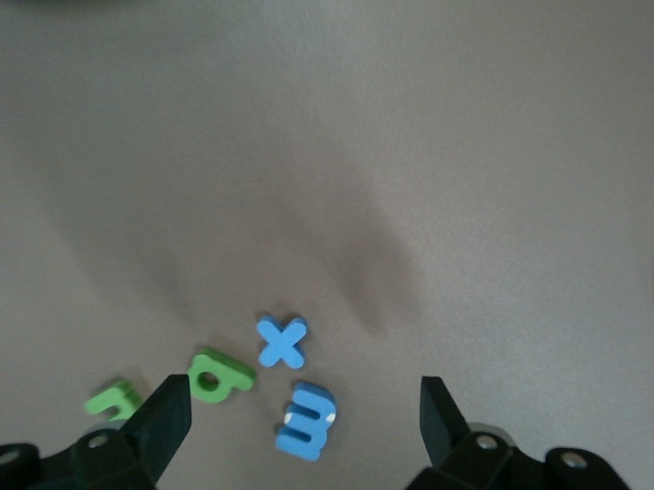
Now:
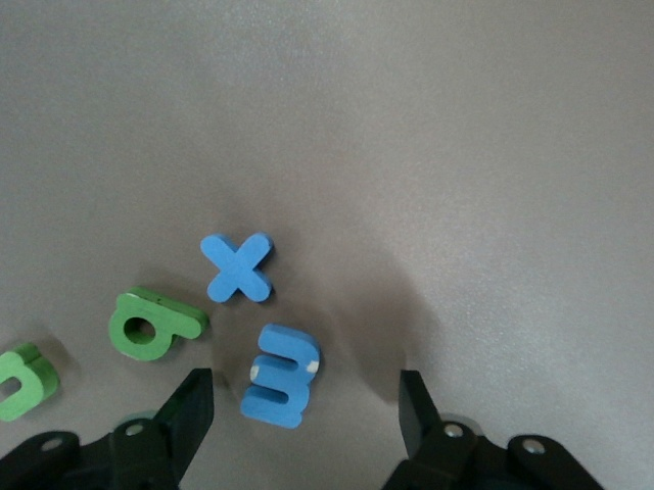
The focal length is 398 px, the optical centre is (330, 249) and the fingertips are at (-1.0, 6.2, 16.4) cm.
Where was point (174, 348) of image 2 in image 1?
[231, 396]
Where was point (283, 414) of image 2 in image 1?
[306, 450]
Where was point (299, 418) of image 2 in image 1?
[318, 453]
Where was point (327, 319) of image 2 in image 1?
[344, 383]
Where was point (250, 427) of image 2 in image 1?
[281, 458]
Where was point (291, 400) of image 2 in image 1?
[313, 440]
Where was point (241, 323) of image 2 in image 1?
[282, 382]
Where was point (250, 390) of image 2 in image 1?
[283, 430]
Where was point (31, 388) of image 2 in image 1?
[127, 413]
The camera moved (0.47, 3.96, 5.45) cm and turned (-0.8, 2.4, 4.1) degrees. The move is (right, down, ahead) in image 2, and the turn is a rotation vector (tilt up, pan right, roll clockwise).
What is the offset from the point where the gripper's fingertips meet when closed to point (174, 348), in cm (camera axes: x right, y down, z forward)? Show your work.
Same point in image 1: (231, 396)
Lens distortion: small
Without the rotation = (231, 396) rotated by (0.8, -2.4, -4.1) degrees = (224, 399)
Disparity in y = 399 - 348 = 51 px
Pixels from centre = 399 - 249 = 150 px
Depth = (focal length · move down - pixels from centre · move ahead) / disparity = (398 · 3.96 - 150 · 5.45) / 51 = (1576.08 - 817.5) / 51 = 758.58 / 51 = 14.9 cm
Right of the camera = (x - centre x) · depth / focal length = (174 - 330) · 14.9 / 398 = -5.8 cm
Down from the camera = (y - centre y) · depth / focal length = (348 - 249) · 14.9 / 398 = 3.7 cm
From the fingertips = (right, down, depth) - fingertips = (-5.8, 3.7, 14.9) - (-1.0, 6.2, 16.4) = (-4.8, -2.5, -1.5) cm
Would the fingertips close on that exact spot? no
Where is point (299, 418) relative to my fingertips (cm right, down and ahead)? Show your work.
Same point in image 1: (318, 453)
Lens distortion: small, but the parallax is too slight for a reliable depth
Estimated depth ≈ 14.4 cm
Right of the camera = (x - centre x) · depth / focal length = (299 - 330) · 14.4 / 398 = -1.1 cm
Down from the camera = (y - centre y) · depth / focal length = (418 - 249) · 14.4 / 398 = 6.1 cm
From the fingertips = (right, down, depth) - fingertips = (-1.1, 6.1, 14.4) - (-1.0, 6.2, 16.4) = (-0.1, -0.1, -2.0) cm
Would the fingertips close on that exact spot? yes
